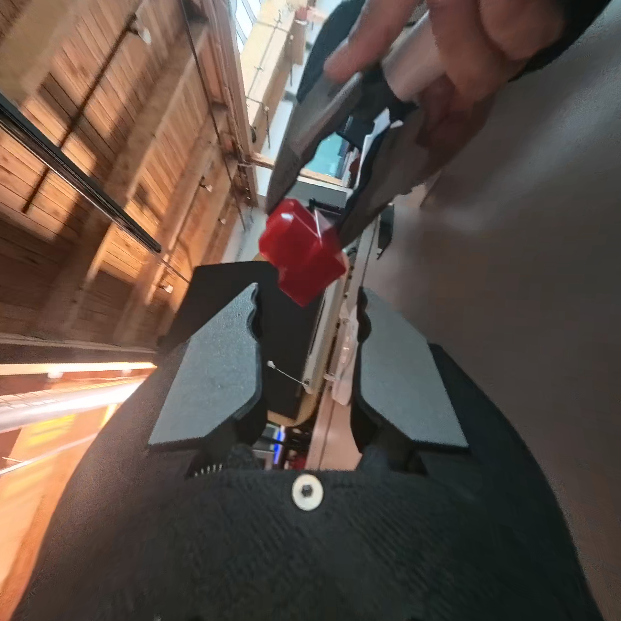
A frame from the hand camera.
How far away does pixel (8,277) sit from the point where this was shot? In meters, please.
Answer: 2.339 meters
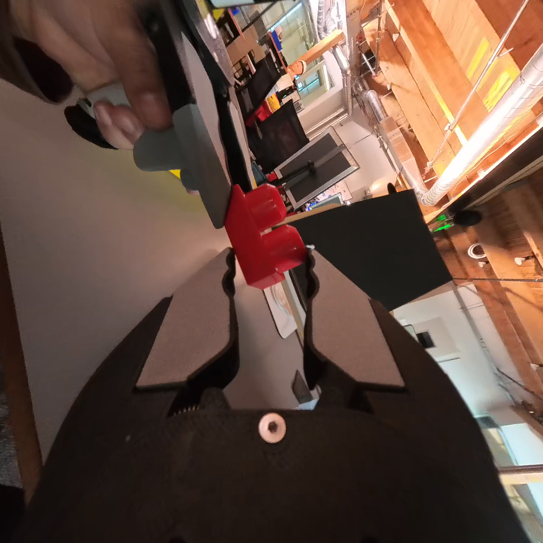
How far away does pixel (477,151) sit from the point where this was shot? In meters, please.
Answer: 2.651 meters
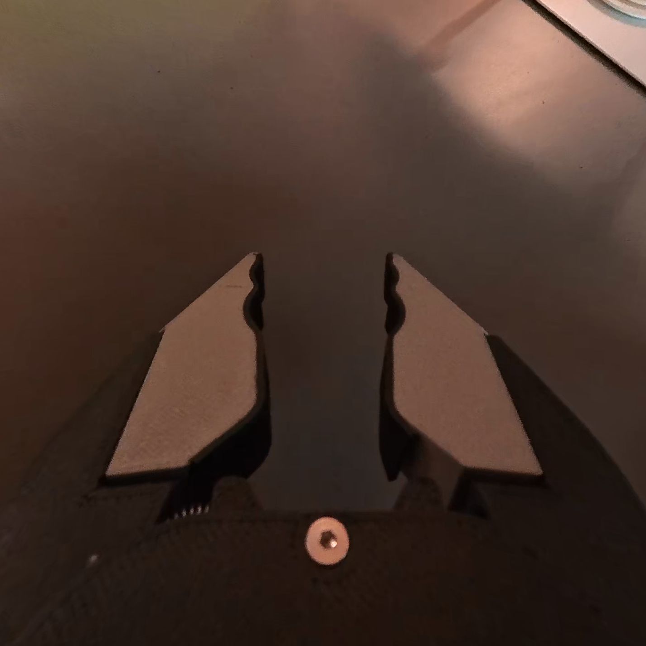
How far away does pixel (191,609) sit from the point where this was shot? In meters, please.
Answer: 0.047 meters
